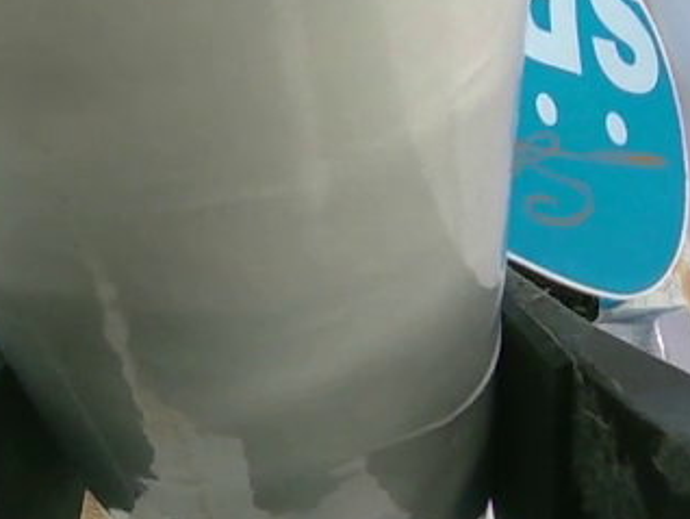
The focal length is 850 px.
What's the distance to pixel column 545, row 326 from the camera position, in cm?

Roughly 11.1 cm.

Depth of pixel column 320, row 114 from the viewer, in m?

Pixel column 320, row 114 sits about 0.064 m away.

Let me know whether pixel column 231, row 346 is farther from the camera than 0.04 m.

yes

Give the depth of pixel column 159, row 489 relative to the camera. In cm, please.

Estimated at 9.9 cm.

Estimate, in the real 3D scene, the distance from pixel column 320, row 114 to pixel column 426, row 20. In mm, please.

Approximately 11 mm.

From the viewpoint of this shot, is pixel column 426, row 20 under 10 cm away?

yes

